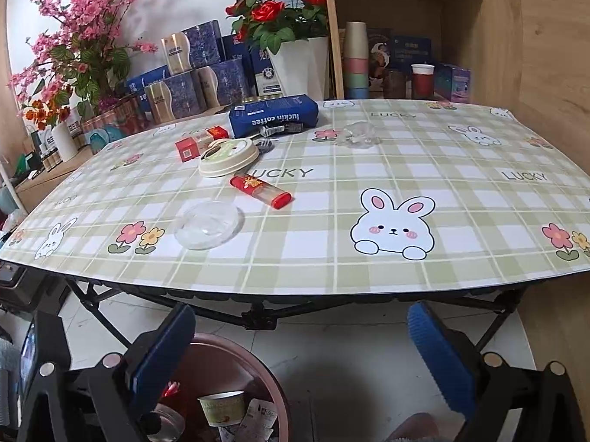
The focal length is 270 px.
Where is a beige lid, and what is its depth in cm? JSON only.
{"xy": [228, 158], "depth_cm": 32.1}
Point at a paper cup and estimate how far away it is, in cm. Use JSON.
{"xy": [221, 407], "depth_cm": 35.5}
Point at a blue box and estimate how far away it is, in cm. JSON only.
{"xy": [272, 114], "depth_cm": 39.9}
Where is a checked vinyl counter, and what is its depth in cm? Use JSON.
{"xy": [453, 161], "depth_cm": 30.2}
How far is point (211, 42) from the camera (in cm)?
68.7
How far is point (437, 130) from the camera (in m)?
0.39
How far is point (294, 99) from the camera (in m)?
0.46
